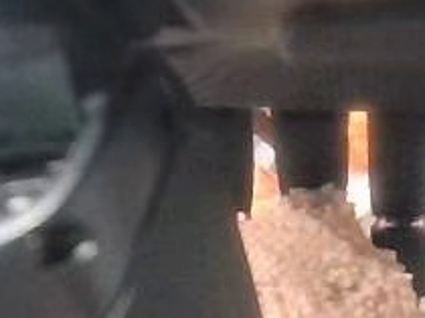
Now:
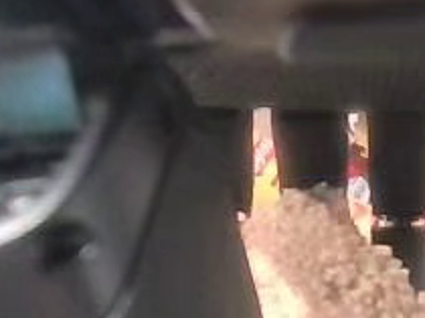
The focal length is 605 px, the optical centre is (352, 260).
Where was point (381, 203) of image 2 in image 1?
on the gripper
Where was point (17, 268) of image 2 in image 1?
on the gripper
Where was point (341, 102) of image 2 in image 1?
on the gripper
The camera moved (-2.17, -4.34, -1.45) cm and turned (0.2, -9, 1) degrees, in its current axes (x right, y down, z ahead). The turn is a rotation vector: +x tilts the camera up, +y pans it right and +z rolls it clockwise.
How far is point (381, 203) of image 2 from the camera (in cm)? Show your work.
Match in image 1: it moves with the camera, so can't triangulate
Depth by eye ≈ 14.0 cm
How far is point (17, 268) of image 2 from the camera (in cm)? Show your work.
Match in image 1: it moves with the camera, so can't triangulate
Depth by eye ≈ 4.9 cm
